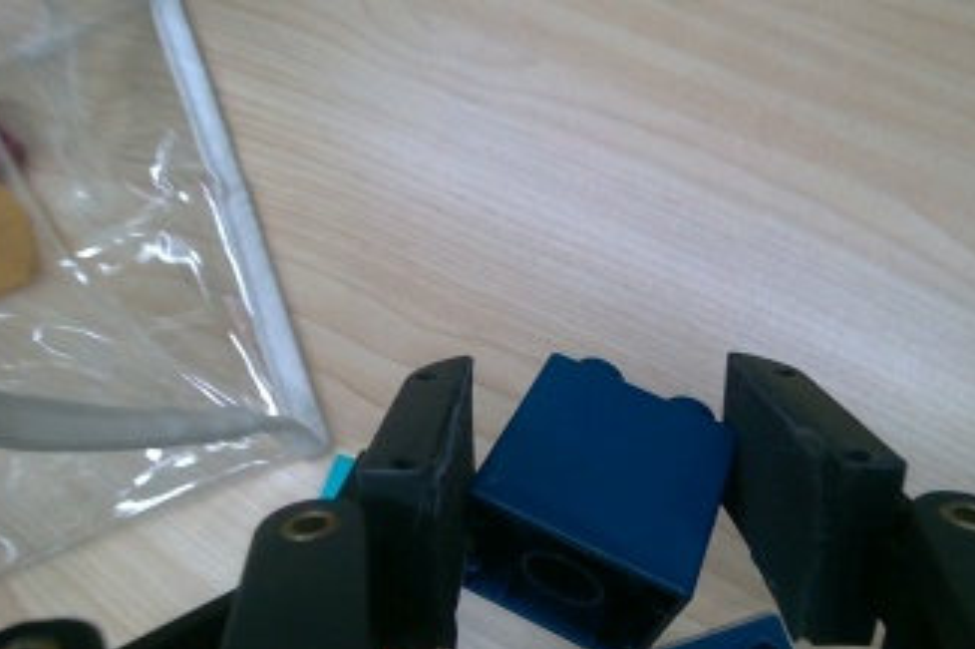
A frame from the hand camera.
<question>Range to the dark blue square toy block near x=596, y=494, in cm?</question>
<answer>About 8.9 cm</answer>
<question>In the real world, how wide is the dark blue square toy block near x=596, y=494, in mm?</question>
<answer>About 32 mm</answer>
